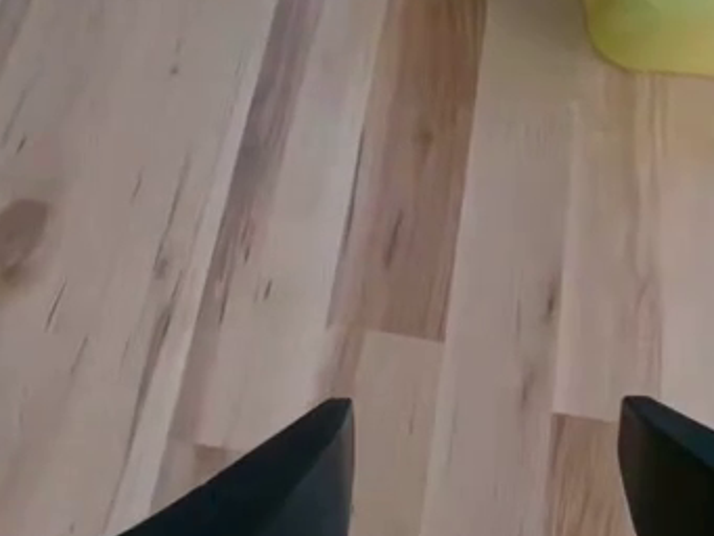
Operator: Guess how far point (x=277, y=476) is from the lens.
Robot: 0.077 m
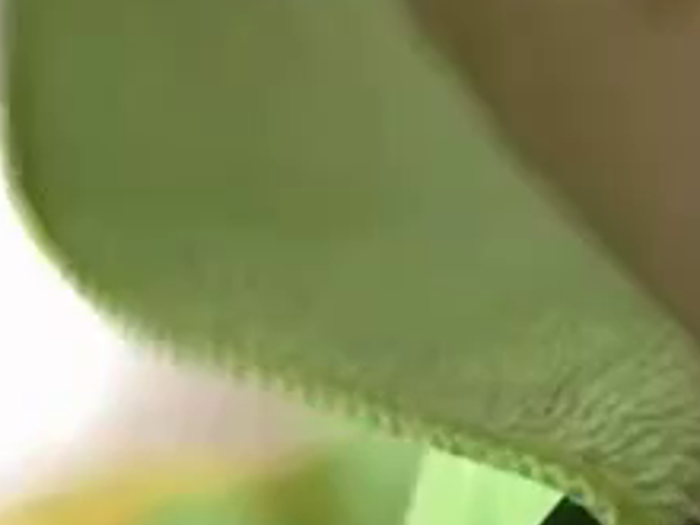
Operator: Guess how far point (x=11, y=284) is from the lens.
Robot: 0.421 m
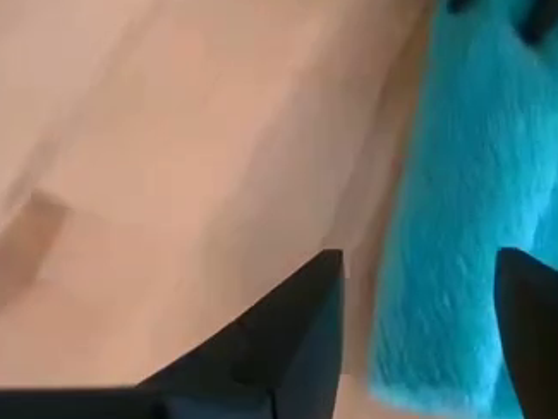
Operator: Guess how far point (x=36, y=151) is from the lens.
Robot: 0.177 m
